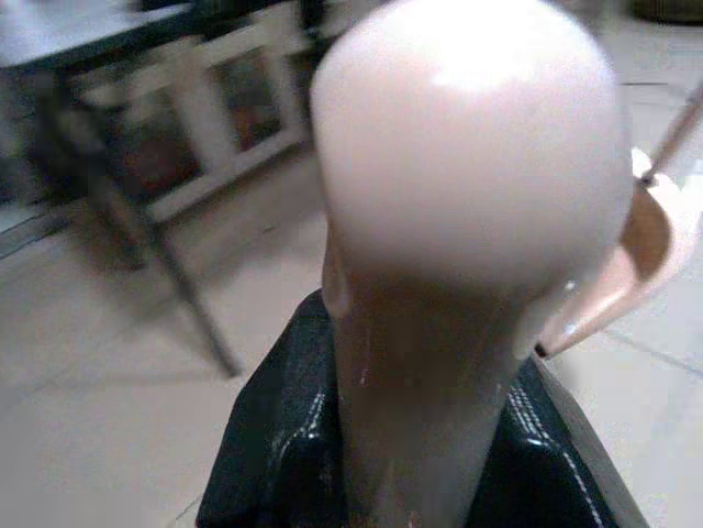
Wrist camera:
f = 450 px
* **depth reading for pixel (473,503):** 2.4 in.
* **range pixel (297,377) to pixel (486,185):** 1.4 in.
* **range to pixel (220,355):** 36.6 in.
* **straight-line distance pixel (220,355) to pixel (105,462):** 10.7 in.
* **pixel (105,462) distance from viewpoint:** 32.5 in.
* **depth of pixel (486,185):** 2.4 in.
